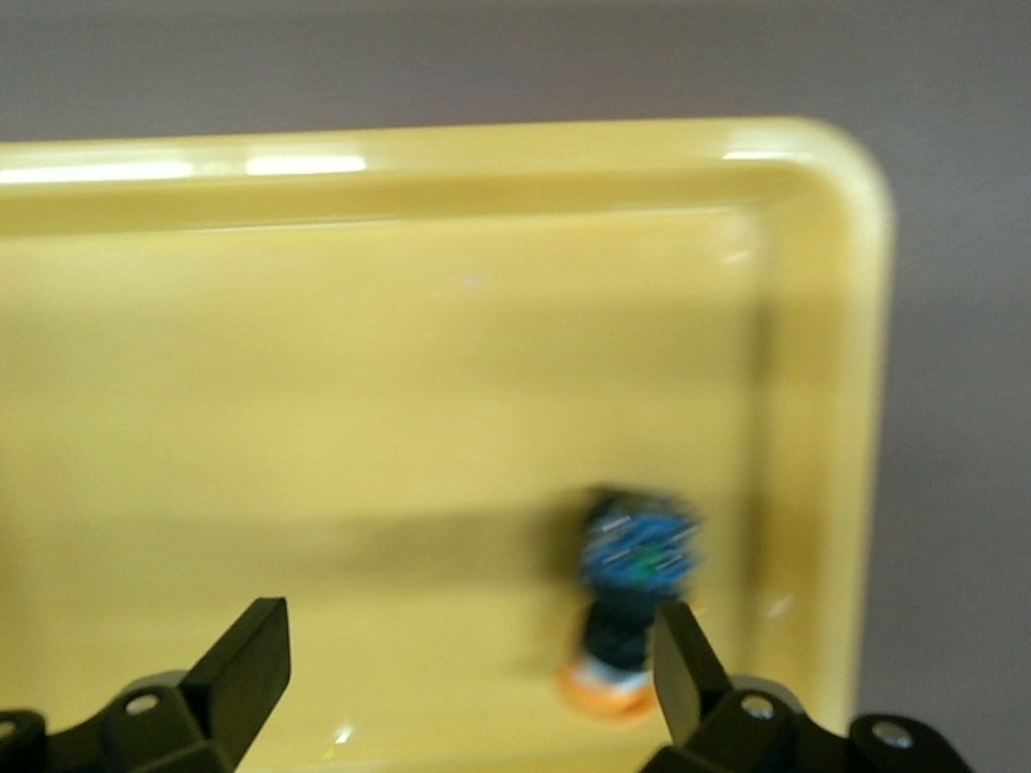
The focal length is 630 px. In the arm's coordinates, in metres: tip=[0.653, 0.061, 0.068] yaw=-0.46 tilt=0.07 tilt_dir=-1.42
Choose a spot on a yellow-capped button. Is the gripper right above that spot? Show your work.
Yellow-capped button: at (633, 596)
Going straight down, the gripper lands at: (480, 514)
Error right in the image ≈ 0.052 m
Error up in the image ≈ -0.022 m
Image right, in the arm's axes = (cos(yaw), sin(yaw)) = (cos(-0.46), sin(-0.46)) = (0.896, -0.444)
Image up, in the arm's axes = (-sin(yaw), cos(yaw)) = (0.444, 0.896)
Move = error right · image right + error up · image up = 0.052 · (0.896, -0.444) + (-0.022) · (0.444, 0.896) = (0.037, -0.043) m
Target = tip + move = (0.653, 0.061) + (0.037, -0.043) = (0.690, 0.018) m
Length of the move = √(0.037² + (-0.043)²) = 0.057 m
Lined up (within 0.02 m)? 0.057 ≥ 0.02, so no
